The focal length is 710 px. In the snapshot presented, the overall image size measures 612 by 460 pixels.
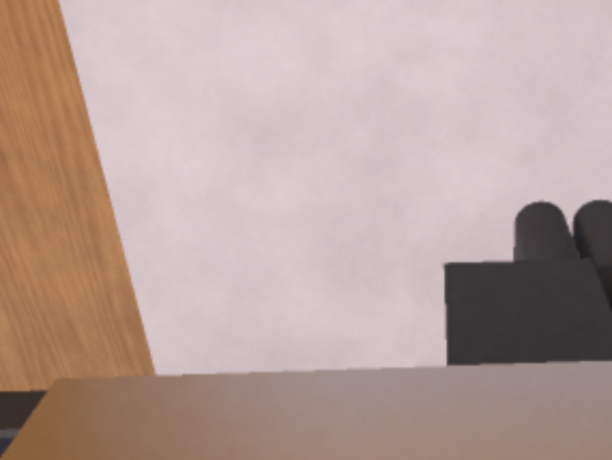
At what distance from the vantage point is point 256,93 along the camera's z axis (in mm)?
374

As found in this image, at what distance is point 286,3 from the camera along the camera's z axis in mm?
350

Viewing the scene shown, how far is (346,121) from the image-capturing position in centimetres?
37.4

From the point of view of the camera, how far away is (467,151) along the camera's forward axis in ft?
1.217

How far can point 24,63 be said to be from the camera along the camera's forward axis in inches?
45.15

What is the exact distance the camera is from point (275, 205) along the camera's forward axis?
40.3cm

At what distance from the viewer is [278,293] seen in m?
0.429

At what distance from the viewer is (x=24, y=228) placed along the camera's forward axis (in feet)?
4.208
